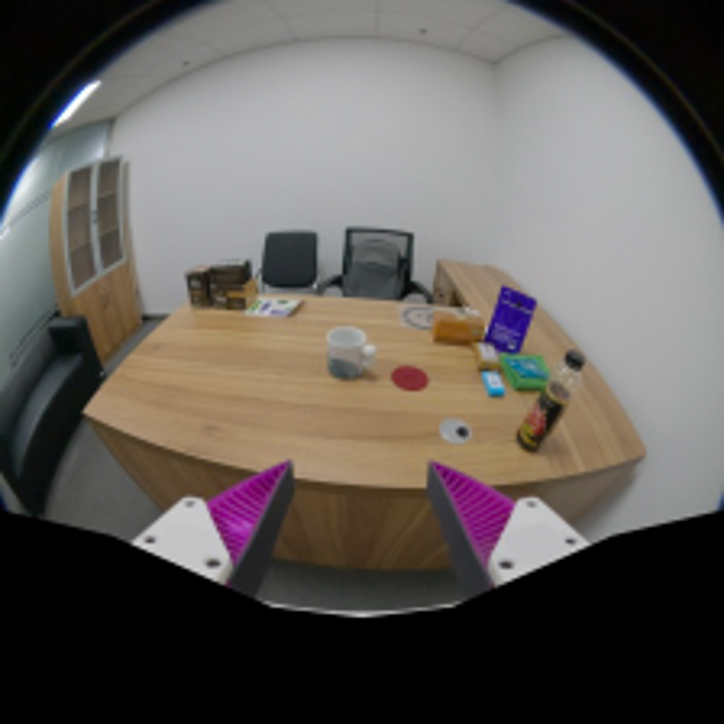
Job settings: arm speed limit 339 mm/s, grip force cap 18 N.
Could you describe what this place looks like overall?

It is a small office with plain white walls and a large wooden desk with various items scattered on top. Two dark chairs stand behind the desk, with a wooden cabinet and a black sofa off to the left. Two gripper fingers with magenta ridged inner surfaces reach in from the bottom.

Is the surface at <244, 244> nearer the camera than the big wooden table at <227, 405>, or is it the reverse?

The big wooden table at <227, 405>.

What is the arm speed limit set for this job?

339 mm/s

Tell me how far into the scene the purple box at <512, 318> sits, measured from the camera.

~76.0 cm.

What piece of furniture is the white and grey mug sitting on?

The wooden desk

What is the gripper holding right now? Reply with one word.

Nothing

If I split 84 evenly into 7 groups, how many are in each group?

12 in each

